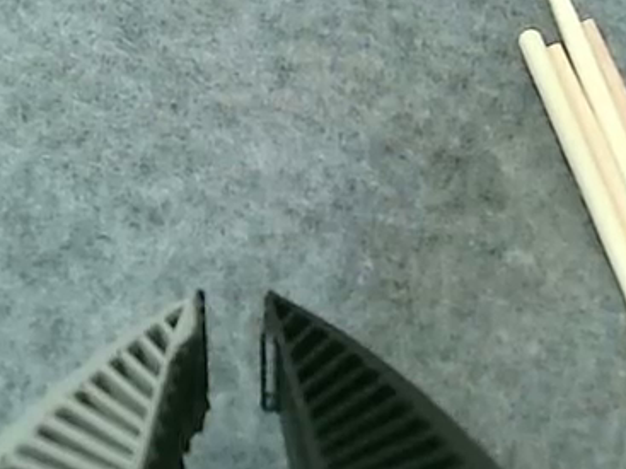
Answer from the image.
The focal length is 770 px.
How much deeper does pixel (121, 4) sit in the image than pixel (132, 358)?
0.057 meters

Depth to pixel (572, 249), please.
0.171 meters

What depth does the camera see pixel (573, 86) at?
0.181 meters

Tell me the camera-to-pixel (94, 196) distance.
0.154 meters

